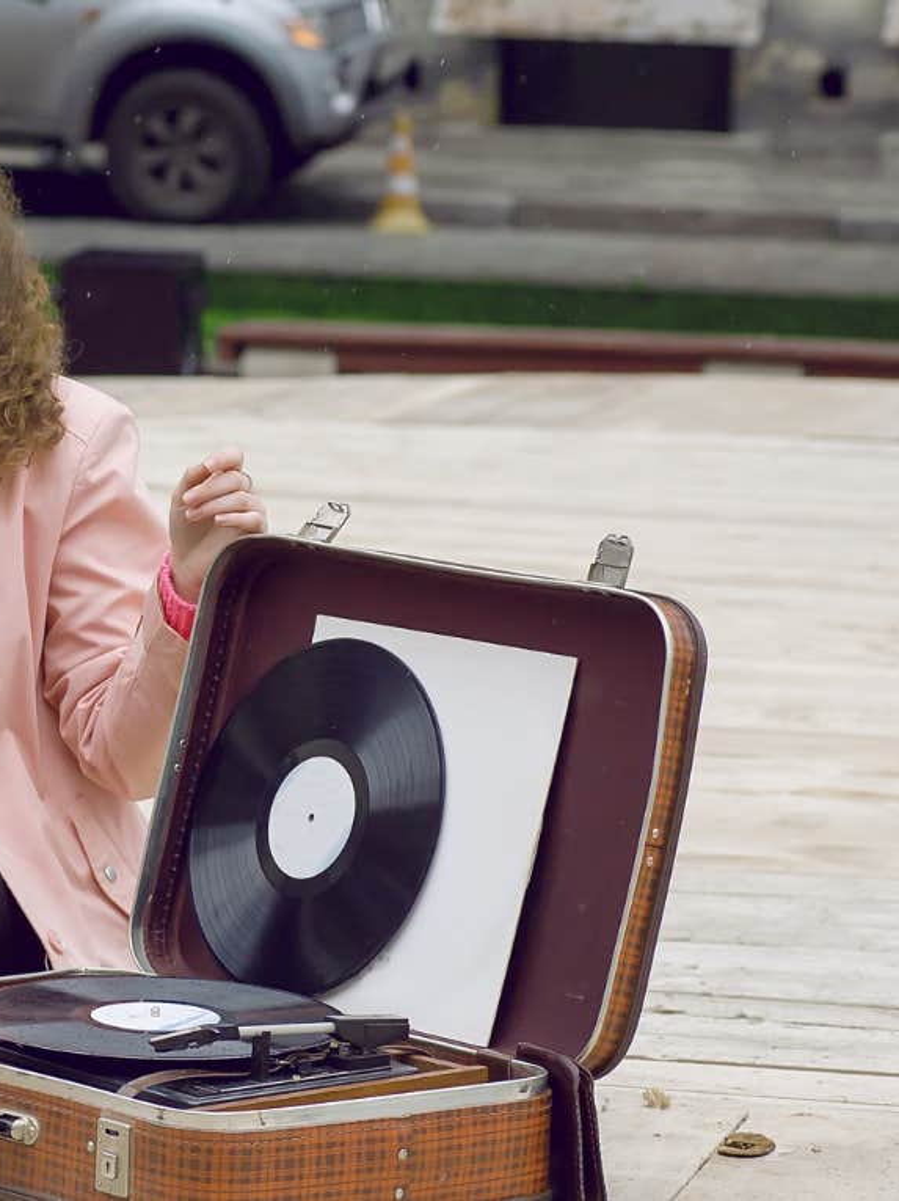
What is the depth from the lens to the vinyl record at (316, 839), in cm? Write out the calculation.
Opposite edges: (314, 642), (314, 997)
Physical size across the line of sight ≈ 33.8 cm
Size in pixels = 997 − 642 = 355 px
Focal length ≈ 3140 px
Distance = focal length × physical size ÷ size in pixels = 3140 × 33.8 ÷ 355 = 299.0 cm
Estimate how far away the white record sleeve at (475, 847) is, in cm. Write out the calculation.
Opposite edges: (448, 636), (448, 1039)
Physical size across the line of sight ≈ 37.2 cm
Size in pixels = 1039 − 636 = 403 px
Distance = focal length × physical size ÷ size in pixels = 3140 × 37.2 ÷ 403 = 289.8 cm
